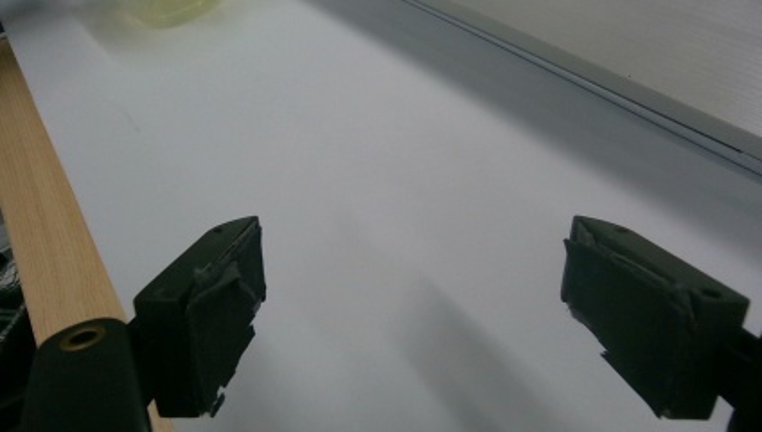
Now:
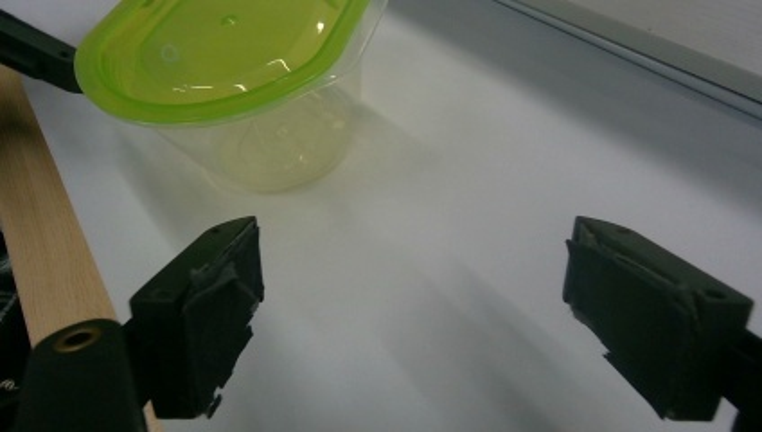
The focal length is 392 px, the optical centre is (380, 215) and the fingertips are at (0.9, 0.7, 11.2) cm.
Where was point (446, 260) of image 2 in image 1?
[434, 271]
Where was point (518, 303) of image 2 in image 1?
[500, 312]
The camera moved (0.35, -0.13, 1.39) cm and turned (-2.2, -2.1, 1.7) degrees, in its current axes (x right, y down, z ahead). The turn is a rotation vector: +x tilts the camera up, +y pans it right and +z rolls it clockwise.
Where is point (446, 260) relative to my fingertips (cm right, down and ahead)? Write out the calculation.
In image 1: (434, 271)
Lens distortion: small
With the camera's turn undone = (434, 271) rotated by (2.2, 2.1, -1.7) degrees = (450, 254)
Shift in y = 254 - 260 = -6 px, too small to triangulate
Depth by eye: about 14.7 cm
Right of the camera = (x - centre x) * depth / focal length = (446 - 380) * 14.7 / 392 = 2.5 cm
Down from the camera = (y - centre y) * depth / focal length = (260 - 215) * 14.7 / 392 = 1.7 cm
Offset = (right, down, depth) - fingertips = (2.5, 1.7, 14.7) - (0.9, 0.7, 11.2) = (1.6, 1.0, 3.5) cm
If I closed now, would that point be between the fingertips? no
